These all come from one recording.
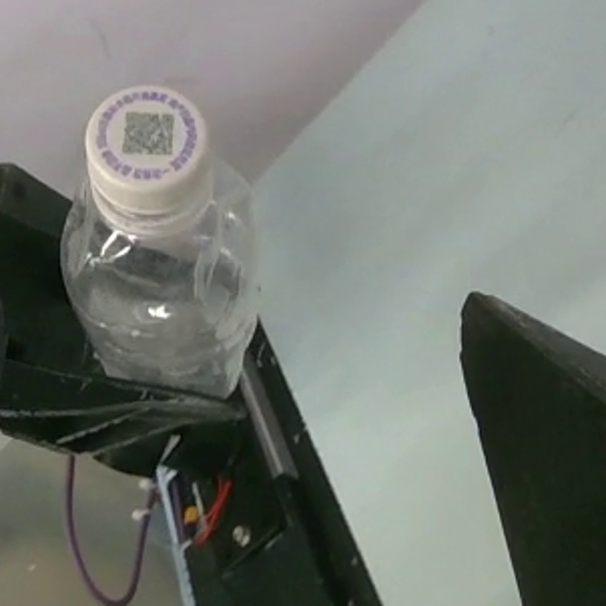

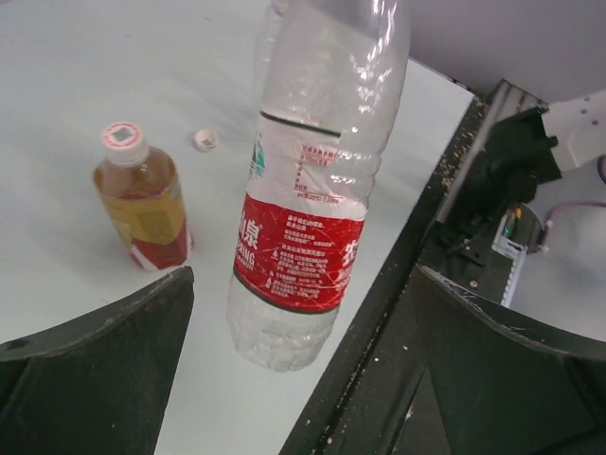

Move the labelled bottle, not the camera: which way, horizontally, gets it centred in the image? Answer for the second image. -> right
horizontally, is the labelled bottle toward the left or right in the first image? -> left
